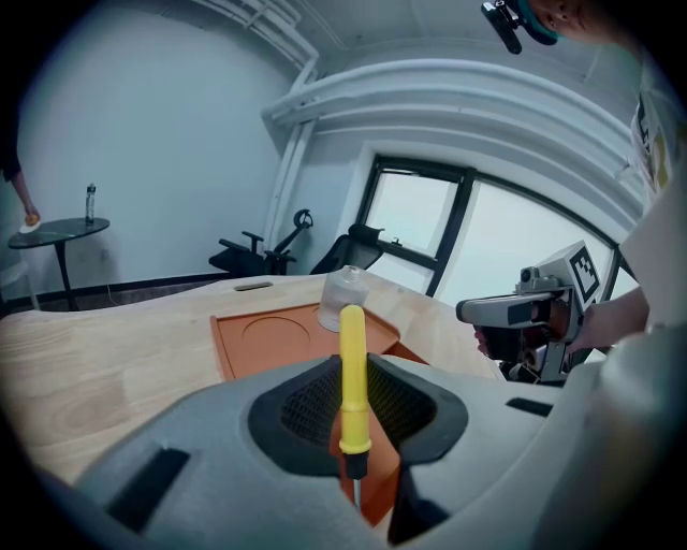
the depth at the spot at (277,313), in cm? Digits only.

22.5

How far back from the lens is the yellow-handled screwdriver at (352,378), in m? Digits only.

0.095

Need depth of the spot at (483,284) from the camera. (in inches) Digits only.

44.4

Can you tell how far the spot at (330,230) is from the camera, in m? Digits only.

1.490

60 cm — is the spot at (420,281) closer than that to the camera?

no

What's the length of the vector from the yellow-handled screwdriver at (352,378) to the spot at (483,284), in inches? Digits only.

59.9

